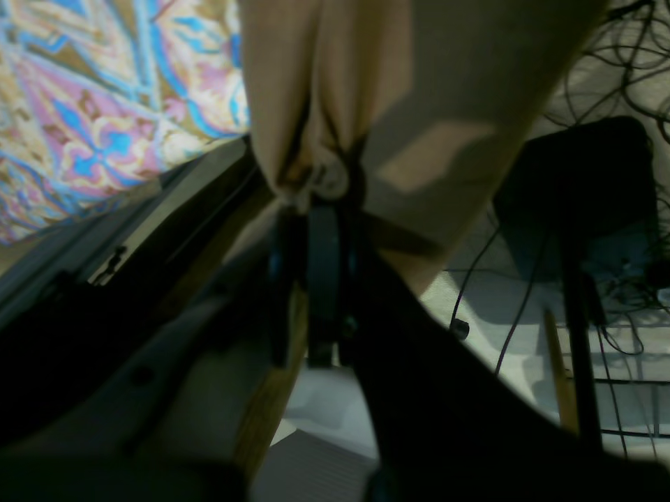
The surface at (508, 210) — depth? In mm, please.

952 mm

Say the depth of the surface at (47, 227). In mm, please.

314 mm

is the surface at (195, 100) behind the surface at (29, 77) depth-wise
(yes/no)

no

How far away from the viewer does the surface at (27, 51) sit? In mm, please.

184 mm

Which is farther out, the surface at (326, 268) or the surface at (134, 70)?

the surface at (134, 70)

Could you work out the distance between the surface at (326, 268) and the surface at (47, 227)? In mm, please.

332 mm

